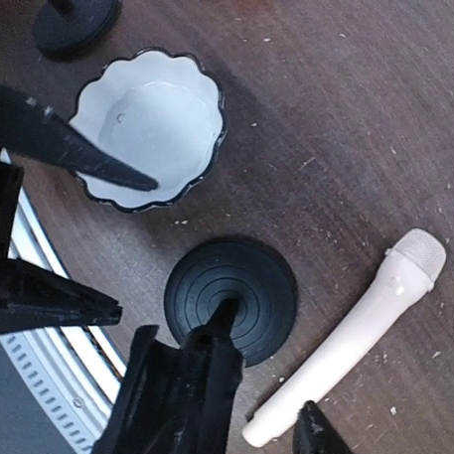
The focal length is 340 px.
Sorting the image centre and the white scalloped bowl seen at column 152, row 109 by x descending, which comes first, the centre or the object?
the centre
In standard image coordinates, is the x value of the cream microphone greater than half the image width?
yes
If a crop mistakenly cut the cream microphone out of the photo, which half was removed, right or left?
right
